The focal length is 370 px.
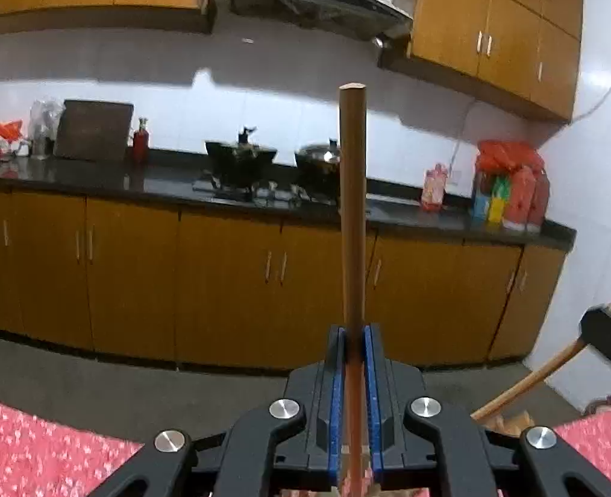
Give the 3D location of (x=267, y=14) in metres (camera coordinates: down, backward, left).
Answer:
(-1.099, -1.508, 0.212)

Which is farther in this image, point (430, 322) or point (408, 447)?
point (430, 322)

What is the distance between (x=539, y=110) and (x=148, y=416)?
94.52 inches

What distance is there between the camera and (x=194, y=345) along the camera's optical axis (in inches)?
57.21

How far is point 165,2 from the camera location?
1.188 m

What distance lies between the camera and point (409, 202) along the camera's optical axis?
6.439ft

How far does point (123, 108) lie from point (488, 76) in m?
1.795

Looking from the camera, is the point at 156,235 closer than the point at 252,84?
Yes

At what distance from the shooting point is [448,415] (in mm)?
69

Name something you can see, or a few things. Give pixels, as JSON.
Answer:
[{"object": "long wooden utensil handle", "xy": [353, 188]}, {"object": "red floral cloth", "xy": [25, 471]}]

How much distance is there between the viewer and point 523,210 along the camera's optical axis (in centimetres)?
175.3

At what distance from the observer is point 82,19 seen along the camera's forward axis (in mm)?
1296

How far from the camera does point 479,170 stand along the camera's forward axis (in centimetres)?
196.2

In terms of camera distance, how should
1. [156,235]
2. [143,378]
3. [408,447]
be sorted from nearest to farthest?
[408,447], [156,235], [143,378]

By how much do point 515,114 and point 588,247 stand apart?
97.4 centimetres

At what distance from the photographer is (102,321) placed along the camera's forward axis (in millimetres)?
1346

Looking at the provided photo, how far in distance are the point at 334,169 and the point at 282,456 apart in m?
1.527

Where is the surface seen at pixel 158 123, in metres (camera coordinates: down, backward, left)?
(-0.604, -1.676, 0.742)
